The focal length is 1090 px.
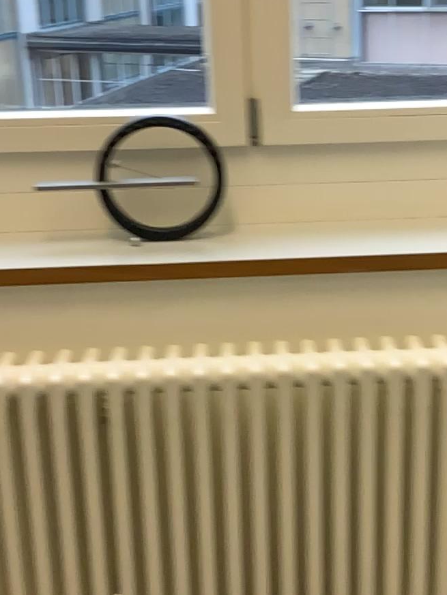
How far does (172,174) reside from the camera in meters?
2.00

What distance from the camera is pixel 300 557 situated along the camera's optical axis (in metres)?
1.89

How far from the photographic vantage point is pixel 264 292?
1.92 m

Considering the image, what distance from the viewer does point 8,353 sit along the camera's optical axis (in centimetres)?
186

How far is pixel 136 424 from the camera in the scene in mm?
1803

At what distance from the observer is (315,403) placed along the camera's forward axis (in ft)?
5.90

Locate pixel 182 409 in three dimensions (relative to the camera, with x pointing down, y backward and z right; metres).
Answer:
(0.18, -1.81, -0.07)

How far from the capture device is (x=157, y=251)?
6.31 ft

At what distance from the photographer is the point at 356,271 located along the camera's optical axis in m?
1.92

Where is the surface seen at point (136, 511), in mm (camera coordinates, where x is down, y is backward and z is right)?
(360, -1866, -145)

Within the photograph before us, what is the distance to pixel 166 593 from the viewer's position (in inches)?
75.9

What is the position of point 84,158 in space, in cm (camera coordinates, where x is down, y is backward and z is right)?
(-26, -203, -25)

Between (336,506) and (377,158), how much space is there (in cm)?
64
